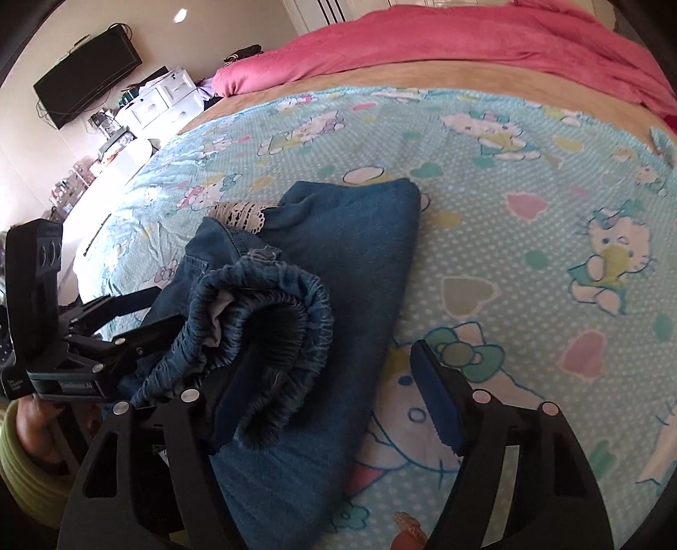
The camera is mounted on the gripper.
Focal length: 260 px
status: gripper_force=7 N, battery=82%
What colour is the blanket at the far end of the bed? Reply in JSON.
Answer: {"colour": "pink"}
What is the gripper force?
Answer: The gripper force is 7 N.
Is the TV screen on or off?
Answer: The TV screen looks off.
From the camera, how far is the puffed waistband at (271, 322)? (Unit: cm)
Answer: Roughly 11.1 centimeters from the viewpoint.
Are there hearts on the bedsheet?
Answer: Yes, there are hearts.
